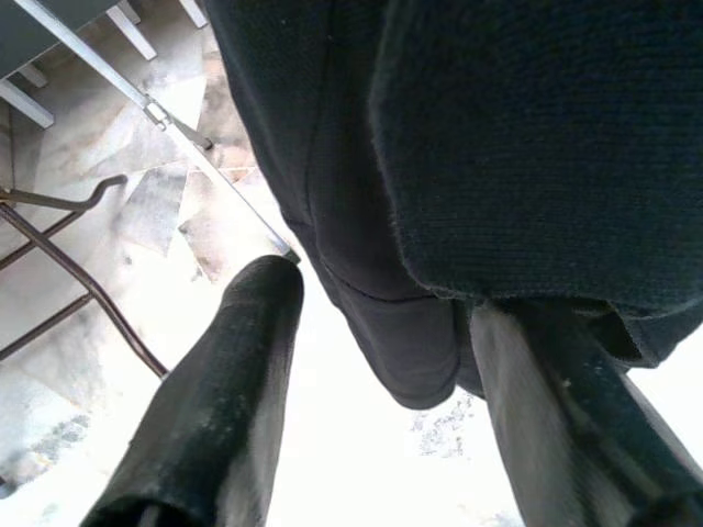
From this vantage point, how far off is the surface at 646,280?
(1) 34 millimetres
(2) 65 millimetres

(2)

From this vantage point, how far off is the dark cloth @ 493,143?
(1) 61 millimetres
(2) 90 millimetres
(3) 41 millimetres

(1)

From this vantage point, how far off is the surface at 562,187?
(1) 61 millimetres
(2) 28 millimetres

(1)

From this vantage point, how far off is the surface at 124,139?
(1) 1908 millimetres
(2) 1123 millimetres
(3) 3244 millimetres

(2)

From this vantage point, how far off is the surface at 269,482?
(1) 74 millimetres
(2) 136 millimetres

(1)

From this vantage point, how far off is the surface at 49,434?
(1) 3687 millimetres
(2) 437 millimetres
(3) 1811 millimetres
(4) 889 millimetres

(4)

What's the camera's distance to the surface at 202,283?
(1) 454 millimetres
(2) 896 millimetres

(2)

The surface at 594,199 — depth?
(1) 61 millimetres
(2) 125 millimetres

(1)

